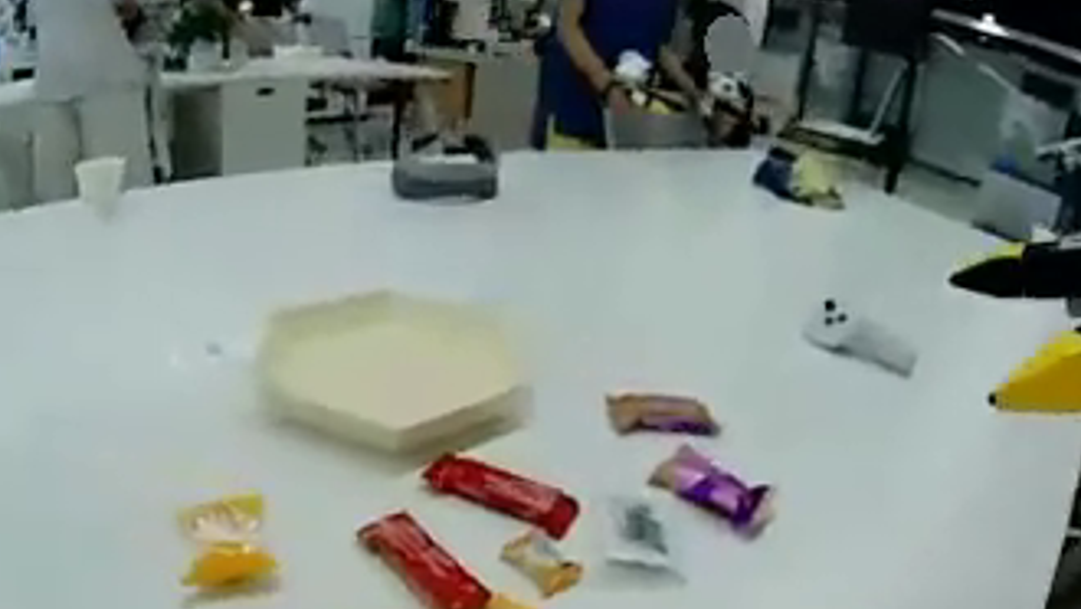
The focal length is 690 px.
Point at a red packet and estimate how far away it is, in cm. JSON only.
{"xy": [473, 479], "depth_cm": 42.3}
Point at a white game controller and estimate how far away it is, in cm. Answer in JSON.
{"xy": [836, 329], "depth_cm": 68.6}
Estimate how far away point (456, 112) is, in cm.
459.8
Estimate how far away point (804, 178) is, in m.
1.442
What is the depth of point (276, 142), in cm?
281.1
